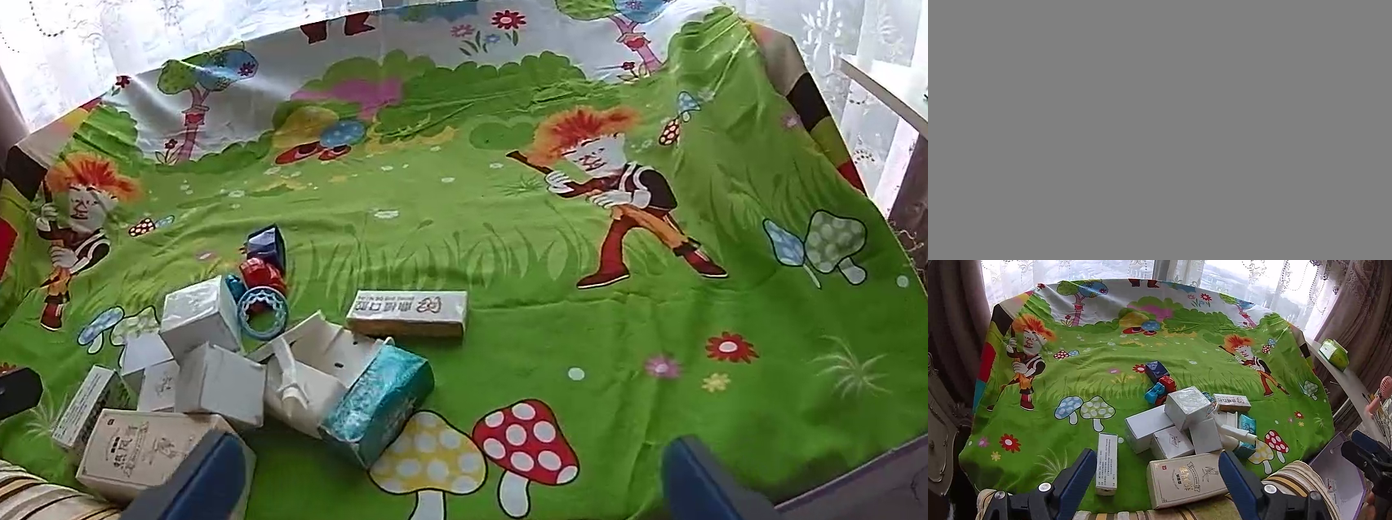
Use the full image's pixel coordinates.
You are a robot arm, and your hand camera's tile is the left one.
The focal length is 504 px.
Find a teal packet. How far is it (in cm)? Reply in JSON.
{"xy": [379, 406], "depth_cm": 27.0}
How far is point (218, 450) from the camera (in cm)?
9.5
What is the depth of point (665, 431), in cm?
25.8
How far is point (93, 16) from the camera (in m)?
0.581
